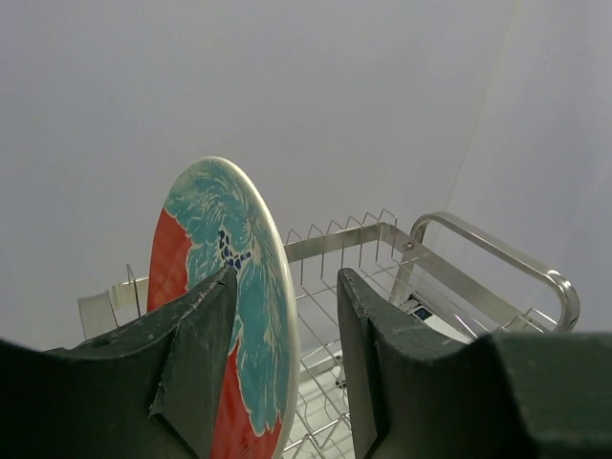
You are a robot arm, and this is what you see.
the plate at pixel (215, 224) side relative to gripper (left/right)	left
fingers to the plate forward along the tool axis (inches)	4
